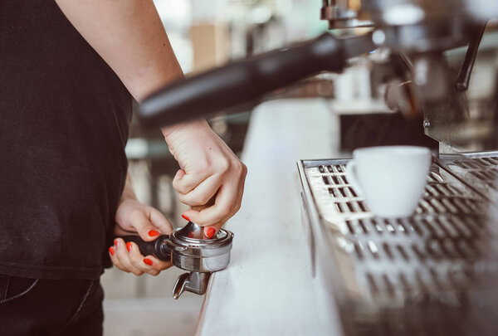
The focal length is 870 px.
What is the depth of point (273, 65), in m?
0.829
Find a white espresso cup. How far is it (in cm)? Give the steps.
Pixel: (390, 177)
Endpoints: (346, 176), (426, 179)
Span in pixels = sqrt((426 - 346)^2 + (179 - 176)^2) = 80 px
True span: about 8.3 cm
Distance from the camera = focal length * true span / span in pixels = 870 * 8.3 / 80 = 90.3 cm
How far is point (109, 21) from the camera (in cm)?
94.5
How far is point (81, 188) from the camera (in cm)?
115.6
